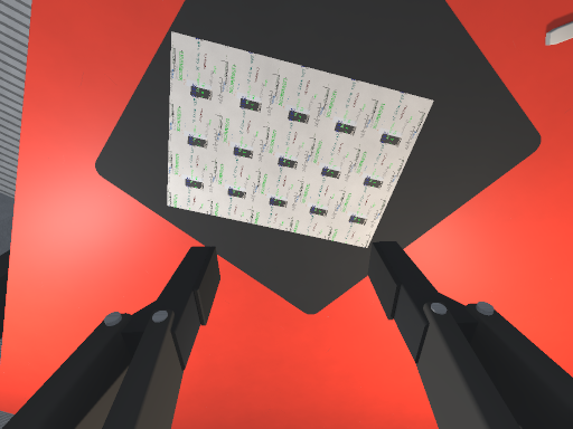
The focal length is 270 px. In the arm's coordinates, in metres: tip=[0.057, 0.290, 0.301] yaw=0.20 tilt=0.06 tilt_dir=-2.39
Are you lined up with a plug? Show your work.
Plug: at (560, 34)
Going straight down, the gripper lands at: (294, 146)
Offset right in the picture ≈ 0.266 m
Offset up in the picture ≈ 0.111 m
Picture right, in the arm's axes = (cos(yaw), sin(yaw)) = (cos(0.20), sin(0.20)) = (0.980, 0.199)
Picture up, in the arm's axes = (-sin(yaw), cos(yaw)) = (-0.199, 0.980)
Move = offset right × picture right + offset up × picture up = 0.266 × (0.980, 0.199) + 0.111 × (-0.199, 0.980) = (0.239, 0.162) m
Goal = tip + move = (0.057, 0.290) + (0.239, 0.162) = (0.296, 0.452) m
Distance to move = √(0.239² + 0.162²) = 0.289 m
Lined up (within 0.02 m)? 0.289 ≥ 0.02, so no
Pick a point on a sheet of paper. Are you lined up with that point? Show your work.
Sheet of paper: at (284, 142)
Going straight down, the gripper lands at: (294, 146)
Offset right in the picture ≈ -0.012 m
Offset up in the picture ≈ 0.006 m
Picture right, in the arm's axes = (cos(yaw), sin(yaw)) = (cos(0.20), sin(0.20)) = (0.980, 0.199)
Picture up, in the arm's axes = (-sin(yaw), cos(yaw)) = (-0.199, 0.980)
Move = offset right × picture right + offset up × picture up = -0.012 × (0.980, 0.199) + 0.006 × (-0.199, 0.980) = (-0.013, 0.003) m
Goal = tip + move = (0.057, 0.290) + (-0.013, 0.003) = (0.044, 0.293) m
Distance to move = √((-0.013)² + 0.003²) = 0.013 m
Lined up (within 0.02 m)? 0.013 < 0.02, so yes
